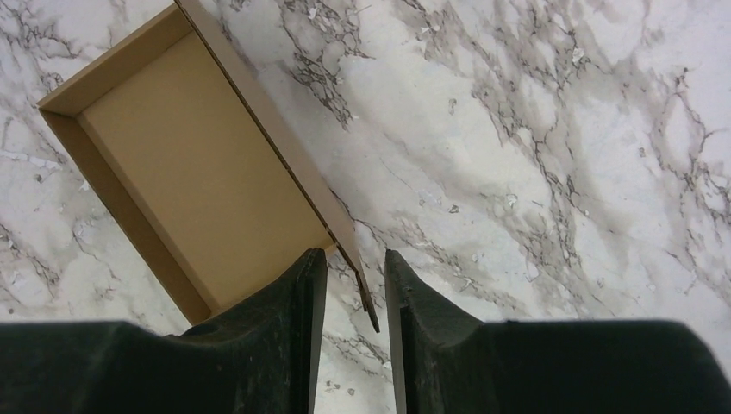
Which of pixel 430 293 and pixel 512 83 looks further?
pixel 512 83

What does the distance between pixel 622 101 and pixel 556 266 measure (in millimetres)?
137

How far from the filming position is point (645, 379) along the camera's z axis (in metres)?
0.030

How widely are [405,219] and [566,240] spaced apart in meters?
0.127

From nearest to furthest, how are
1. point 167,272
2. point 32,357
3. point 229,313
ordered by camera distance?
point 32,357
point 229,313
point 167,272

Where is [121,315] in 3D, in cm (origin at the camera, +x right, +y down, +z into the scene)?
(-19.7, 8.5, 29.6)

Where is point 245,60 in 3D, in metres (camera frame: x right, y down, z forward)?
(-0.094, -0.114, 0.286)

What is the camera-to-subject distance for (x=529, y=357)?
0.031 meters

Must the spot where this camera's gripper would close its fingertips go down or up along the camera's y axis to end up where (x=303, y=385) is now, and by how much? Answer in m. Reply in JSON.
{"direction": "down", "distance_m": 0.026}

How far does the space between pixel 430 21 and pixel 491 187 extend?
135 mm

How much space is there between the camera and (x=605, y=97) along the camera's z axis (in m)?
0.285

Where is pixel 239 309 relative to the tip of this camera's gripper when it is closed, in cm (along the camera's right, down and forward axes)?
(-2.4, 0.4, -6.3)

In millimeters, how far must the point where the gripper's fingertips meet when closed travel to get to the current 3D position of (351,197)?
144

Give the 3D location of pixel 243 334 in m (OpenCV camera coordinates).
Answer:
(-0.022, 0.022, 0.066)

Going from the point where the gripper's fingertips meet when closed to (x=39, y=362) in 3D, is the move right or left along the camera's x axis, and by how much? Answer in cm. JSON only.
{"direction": "left", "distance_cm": 2.3}

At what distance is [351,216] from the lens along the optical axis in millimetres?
291

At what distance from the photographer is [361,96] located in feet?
0.940

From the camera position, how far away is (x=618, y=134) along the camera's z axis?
28.7 centimetres

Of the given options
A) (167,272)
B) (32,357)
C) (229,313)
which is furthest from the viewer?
(167,272)

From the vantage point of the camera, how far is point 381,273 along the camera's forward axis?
0.961 feet

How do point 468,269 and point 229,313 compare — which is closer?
point 229,313

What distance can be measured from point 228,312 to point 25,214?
31.9 centimetres

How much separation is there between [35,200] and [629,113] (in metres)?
0.470

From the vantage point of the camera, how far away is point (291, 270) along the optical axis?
0.118 m

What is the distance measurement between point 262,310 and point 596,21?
0.326m

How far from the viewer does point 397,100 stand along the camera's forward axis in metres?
0.286

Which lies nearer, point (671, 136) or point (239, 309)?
point (239, 309)
